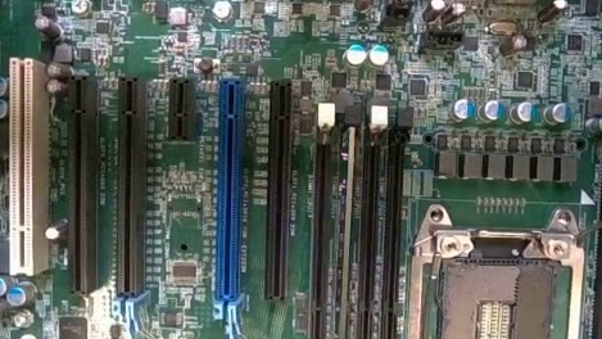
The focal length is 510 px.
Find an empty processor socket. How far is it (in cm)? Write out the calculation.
Location: (497, 315)
Edges: (441, 322), (549, 329)
Size in the image = sqrt((549 - 441)**2 + (329 - 322)**2) = 108 px
Real size ~ 4.8 cm
Depth = focal length * real size / size in the image = 510 * 4.8 / 108 = 22.7 cm
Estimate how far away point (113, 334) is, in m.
0.216
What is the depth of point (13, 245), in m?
0.198
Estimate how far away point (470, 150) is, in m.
0.215
